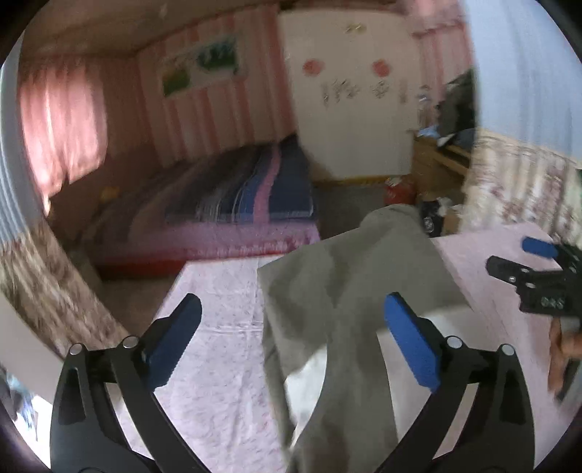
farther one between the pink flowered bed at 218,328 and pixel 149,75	Pixel 149,75
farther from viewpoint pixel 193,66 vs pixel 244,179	Pixel 193,66
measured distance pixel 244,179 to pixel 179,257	0.71 metres
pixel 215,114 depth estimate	2.64 metres
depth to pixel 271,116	2.68 metres
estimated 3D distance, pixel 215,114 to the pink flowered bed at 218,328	3.05 metres
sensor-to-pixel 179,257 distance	1.36 metres
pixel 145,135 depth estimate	2.65 metres
